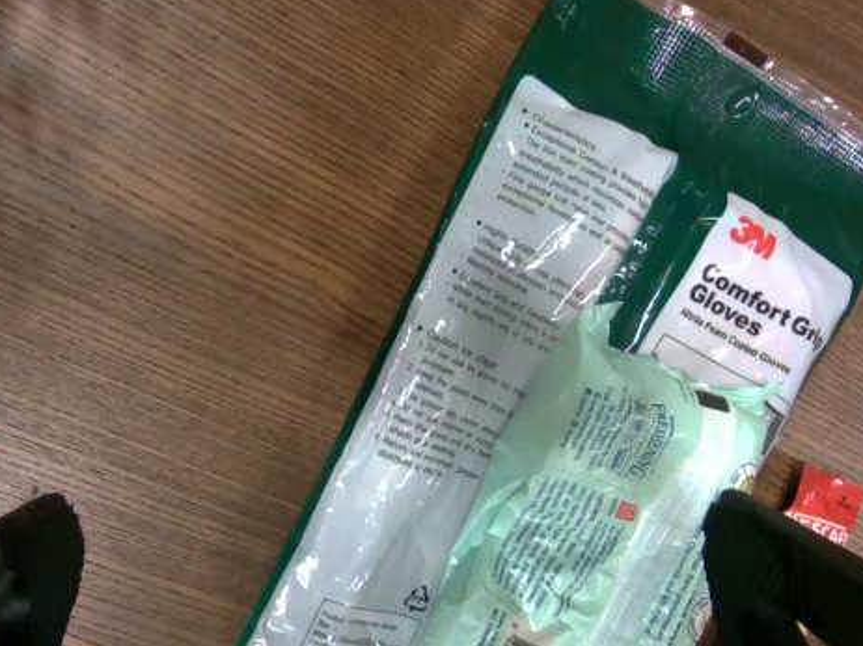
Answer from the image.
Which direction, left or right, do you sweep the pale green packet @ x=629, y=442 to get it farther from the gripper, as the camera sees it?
Right

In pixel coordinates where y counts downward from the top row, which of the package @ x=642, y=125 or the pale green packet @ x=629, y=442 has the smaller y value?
The package

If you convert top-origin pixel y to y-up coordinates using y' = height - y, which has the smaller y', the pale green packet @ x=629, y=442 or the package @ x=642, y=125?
The pale green packet

